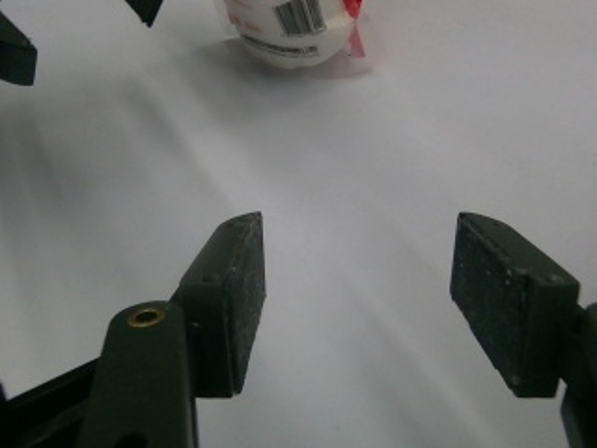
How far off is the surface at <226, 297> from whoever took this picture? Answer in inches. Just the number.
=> 2.8
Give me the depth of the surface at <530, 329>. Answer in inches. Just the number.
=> 2.7
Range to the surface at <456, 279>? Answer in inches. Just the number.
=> 3.8
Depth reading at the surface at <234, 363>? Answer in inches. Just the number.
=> 2.8
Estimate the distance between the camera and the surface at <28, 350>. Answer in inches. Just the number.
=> 8.0
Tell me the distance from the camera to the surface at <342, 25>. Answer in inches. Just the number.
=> 8.8
